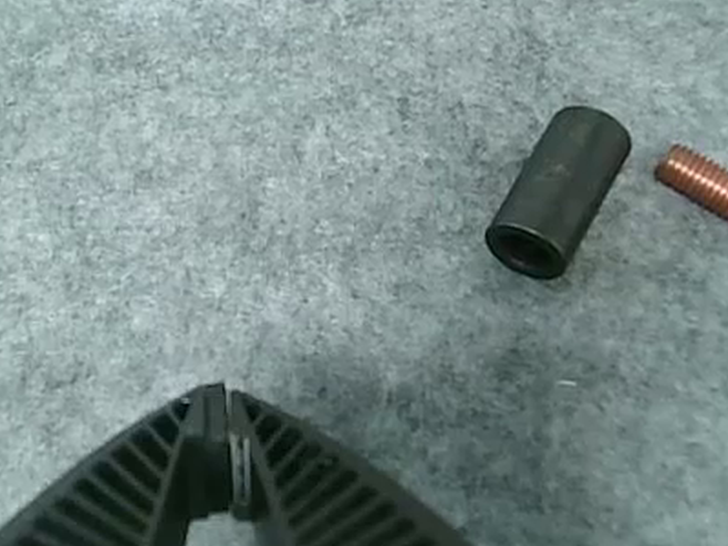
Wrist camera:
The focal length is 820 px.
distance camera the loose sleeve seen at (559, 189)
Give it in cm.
17.2
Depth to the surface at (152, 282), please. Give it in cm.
17.4
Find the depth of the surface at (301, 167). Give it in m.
0.187
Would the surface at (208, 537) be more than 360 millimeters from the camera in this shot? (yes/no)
No.
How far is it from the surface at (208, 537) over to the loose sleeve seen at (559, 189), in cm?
9.8
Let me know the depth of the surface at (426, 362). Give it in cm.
17.2
